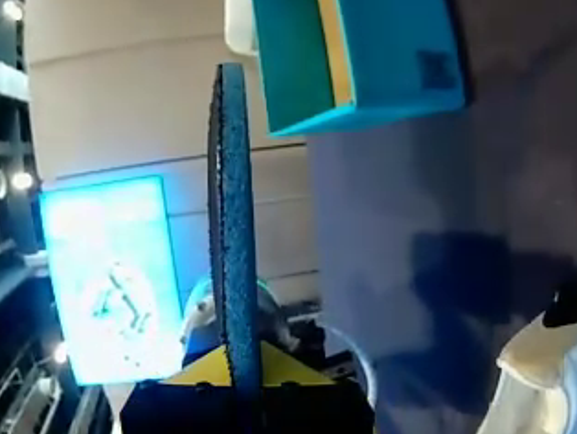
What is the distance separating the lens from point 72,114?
173.2 centimetres

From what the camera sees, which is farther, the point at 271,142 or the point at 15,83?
the point at 15,83

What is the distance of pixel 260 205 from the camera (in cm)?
208.2

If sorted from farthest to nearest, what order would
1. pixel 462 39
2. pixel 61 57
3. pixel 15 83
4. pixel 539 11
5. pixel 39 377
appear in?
pixel 39 377, pixel 15 83, pixel 61 57, pixel 462 39, pixel 539 11

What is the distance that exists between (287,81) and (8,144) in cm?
642.1

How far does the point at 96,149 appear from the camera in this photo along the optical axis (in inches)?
71.06

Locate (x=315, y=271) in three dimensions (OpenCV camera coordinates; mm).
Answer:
(161, 322, 2289)

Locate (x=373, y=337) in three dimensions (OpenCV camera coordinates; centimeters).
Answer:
(17.0, 23.5, 72.2)

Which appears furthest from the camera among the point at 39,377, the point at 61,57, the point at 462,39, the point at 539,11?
the point at 39,377

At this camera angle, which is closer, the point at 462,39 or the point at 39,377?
the point at 462,39

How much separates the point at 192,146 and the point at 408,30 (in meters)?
1.721

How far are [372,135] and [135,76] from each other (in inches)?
63.08

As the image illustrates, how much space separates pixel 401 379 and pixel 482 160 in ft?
1.388

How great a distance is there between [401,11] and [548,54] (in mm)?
156

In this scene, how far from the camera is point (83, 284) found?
5.533 feet

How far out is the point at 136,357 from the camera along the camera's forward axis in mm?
1771

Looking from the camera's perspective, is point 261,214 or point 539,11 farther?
point 261,214

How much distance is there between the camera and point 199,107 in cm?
191.4

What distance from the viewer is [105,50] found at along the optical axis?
1.707 meters

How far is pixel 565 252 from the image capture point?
0.281 m

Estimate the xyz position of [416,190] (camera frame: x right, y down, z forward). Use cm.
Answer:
(17.7, -3.5, 51.5)

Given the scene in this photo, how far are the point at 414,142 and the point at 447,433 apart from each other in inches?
16.75

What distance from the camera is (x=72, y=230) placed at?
1.665 m
